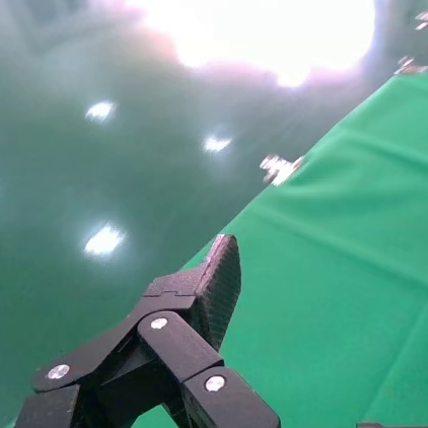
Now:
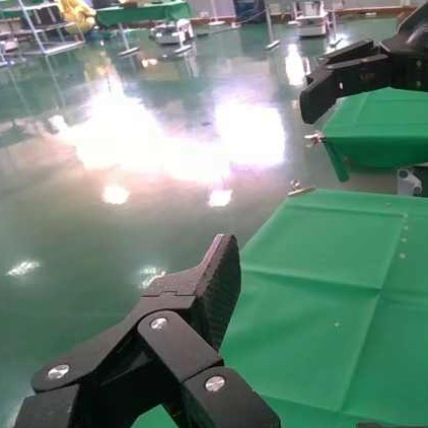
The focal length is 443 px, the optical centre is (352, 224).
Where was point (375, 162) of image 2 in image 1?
out of view
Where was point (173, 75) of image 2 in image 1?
out of view
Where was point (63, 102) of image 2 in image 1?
out of view
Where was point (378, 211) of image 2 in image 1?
out of view
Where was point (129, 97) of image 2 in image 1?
out of view
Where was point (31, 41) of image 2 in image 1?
out of view
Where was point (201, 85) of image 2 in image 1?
out of view
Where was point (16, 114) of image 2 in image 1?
out of view
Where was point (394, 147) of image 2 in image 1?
out of view
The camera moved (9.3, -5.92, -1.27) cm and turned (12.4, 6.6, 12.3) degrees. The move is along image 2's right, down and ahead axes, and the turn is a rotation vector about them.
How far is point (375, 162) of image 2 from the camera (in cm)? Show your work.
Same point in image 1: out of view, so can't triangulate
Depth by eye ~ 151.9 cm
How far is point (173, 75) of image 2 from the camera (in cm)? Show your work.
Same point in image 1: out of view, so can't triangulate
Depth by eye ~ 463.8 cm
